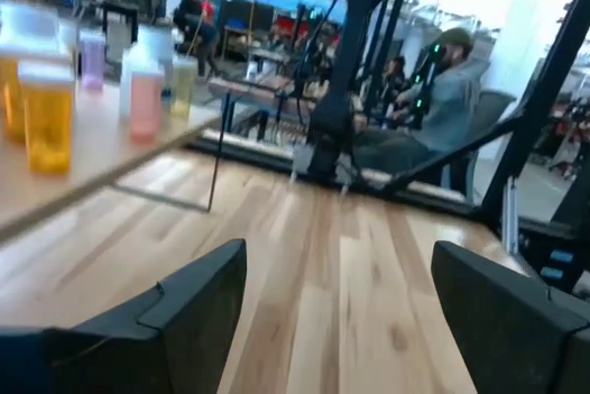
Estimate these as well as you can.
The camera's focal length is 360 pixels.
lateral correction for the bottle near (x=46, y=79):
left
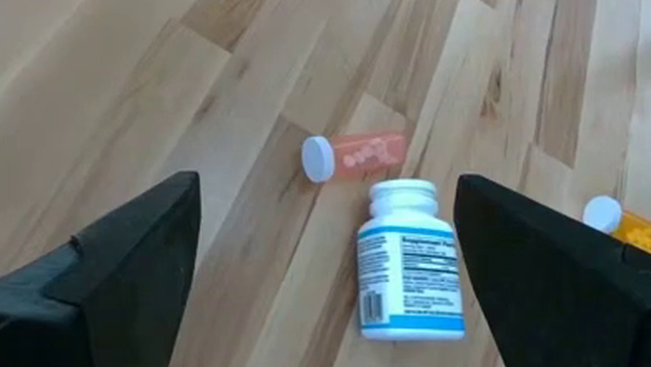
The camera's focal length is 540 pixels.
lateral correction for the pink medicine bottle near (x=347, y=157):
right
